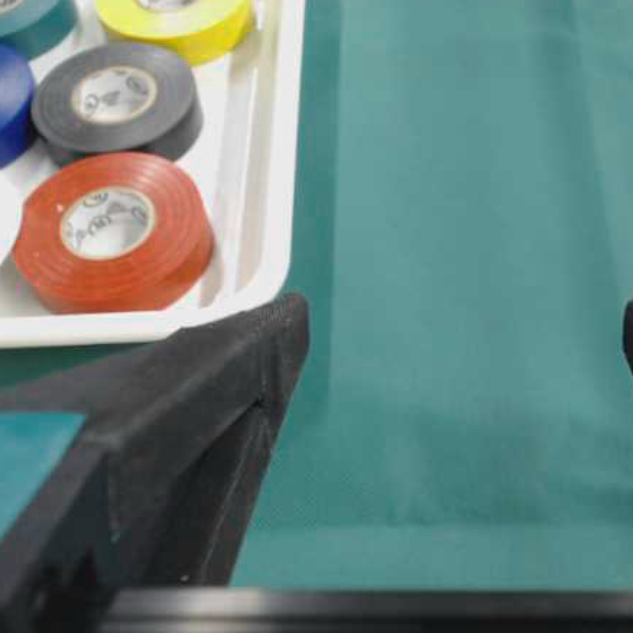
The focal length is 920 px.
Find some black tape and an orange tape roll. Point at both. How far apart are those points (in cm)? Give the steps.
Black tape: pixel (97, 104), depth ≈ 41.9 cm
Orange tape roll: pixel (116, 236), depth ≈ 38.3 cm
Difference in the image plane ≈ 6.5 cm
Depth difference = 41.9 - 38.3 = 3.6 cm
Total distance = √(difference in the image plane² + depth difference²) = √(6.5² + 3.6²) = 7.4 cm
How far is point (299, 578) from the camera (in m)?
0.299
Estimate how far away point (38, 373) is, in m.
0.343
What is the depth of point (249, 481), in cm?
14.0
